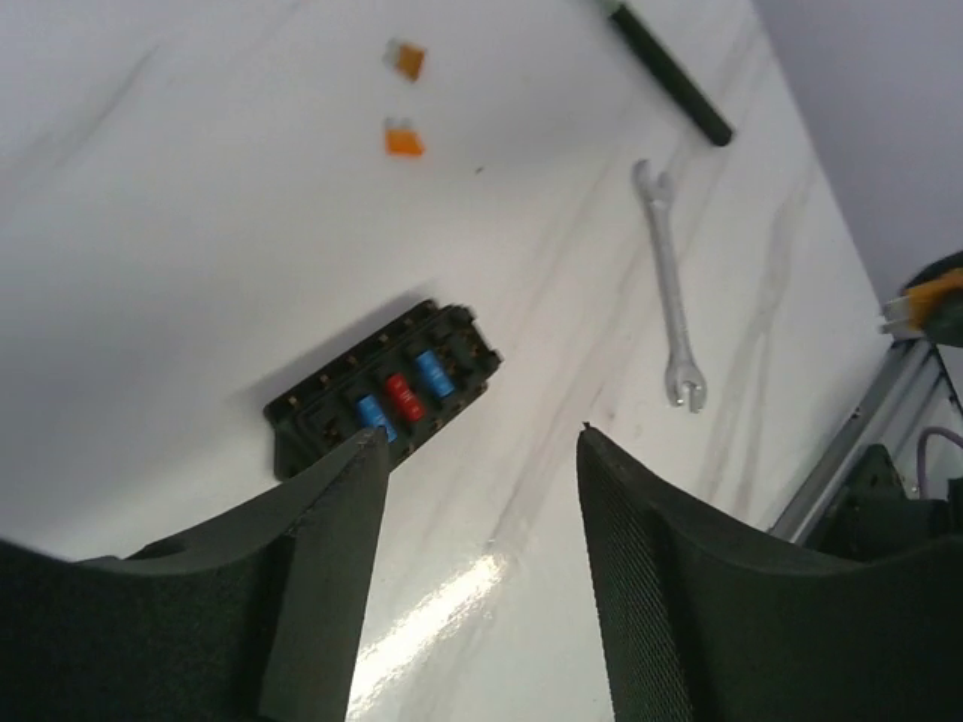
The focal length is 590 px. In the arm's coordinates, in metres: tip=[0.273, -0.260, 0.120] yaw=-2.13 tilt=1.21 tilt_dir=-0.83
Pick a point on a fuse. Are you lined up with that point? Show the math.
Fuse: pixel (396, 387)
Spot straight below the gripper: (308, 462)
Offset right in the picture ≈ 0.020 m
Offset up in the picture ≈ 0.028 m
Picture right, in the arm's axes = (cos(yaw), sin(yaw)) = (cos(-2.13), sin(-2.13)) = (-0.531, -0.848)
Picture up, in the arm's axes = (-sin(yaw), cos(yaw)) = (0.848, -0.531)
Move = offset right × picture right + offset up × picture up = 0.020 × (-0.531, -0.848) + 0.028 × (0.848, -0.531) = (0.013, -0.032) m
Target = tip + move = (0.273, -0.260) + (0.013, -0.032) = (0.286, -0.292) m
Distance to move = √(0.013² + (-0.032)²) = 0.035 m
Lined up (within 0.02 m)? 0.035 ≥ 0.02, so no
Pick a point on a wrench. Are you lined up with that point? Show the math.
Wrench: pixel (683, 376)
Spot straight below the gripper: (308, 462)
Offset right in the picture ≈ 0.239 m
Offset up in the picture ≈ 0.066 m
Picture right, in the arm's axes = (cos(yaw), sin(yaw)) = (cos(-2.13), sin(-2.13)) = (-0.531, -0.848)
Picture up, in the arm's axes = (-sin(yaw), cos(yaw)) = (0.848, -0.531)
Move = offset right × picture right + offset up × picture up = 0.239 × (-0.531, -0.848) + 0.066 × (0.848, -0.531) = (-0.071, -0.238) m
Target = tip + move = (0.273, -0.260) + (-0.071, -0.238) = (0.202, -0.498) m
Distance to move = √((-0.071)² + (-0.238)²) = 0.248 m
Lined up (within 0.02 m)? 0.248 ≥ 0.02, so no
